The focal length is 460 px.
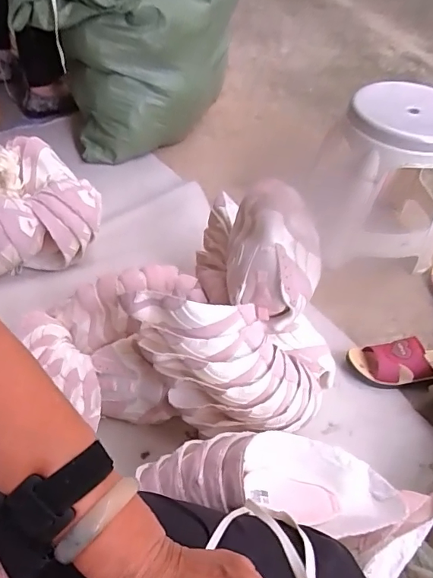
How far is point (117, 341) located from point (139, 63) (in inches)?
31.03

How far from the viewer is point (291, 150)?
174.5 cm

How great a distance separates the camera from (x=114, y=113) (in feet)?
4.410

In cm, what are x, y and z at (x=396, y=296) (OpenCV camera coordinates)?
(40.8, 3.2, 113.3)

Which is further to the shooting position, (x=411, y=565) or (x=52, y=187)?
(x=52, y=187)

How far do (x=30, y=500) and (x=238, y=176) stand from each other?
4.373 ft

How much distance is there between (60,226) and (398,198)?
0.909 m

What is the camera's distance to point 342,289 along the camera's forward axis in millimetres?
1157

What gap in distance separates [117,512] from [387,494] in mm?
412

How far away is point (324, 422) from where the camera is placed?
2.781 ft

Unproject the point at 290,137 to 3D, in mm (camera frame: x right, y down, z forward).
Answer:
(240, -491, 1761)

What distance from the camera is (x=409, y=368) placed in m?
0.907

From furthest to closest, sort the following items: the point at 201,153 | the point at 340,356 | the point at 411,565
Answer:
the point at 201,153 → the point at 340,356 → the point at 411,565

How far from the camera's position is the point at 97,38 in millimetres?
1206

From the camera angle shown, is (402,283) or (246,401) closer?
(246,401)

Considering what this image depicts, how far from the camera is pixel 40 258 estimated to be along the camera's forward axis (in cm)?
107.1

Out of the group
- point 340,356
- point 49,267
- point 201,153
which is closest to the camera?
point 340,356

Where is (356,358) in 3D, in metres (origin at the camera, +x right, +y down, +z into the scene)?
(0.275, 0.147, 0.948)

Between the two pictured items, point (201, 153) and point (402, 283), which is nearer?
point (402, 283)

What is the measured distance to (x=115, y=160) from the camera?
1399 mm

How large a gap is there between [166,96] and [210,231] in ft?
1.885

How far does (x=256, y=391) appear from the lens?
669mm

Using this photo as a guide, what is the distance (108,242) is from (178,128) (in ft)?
1.474
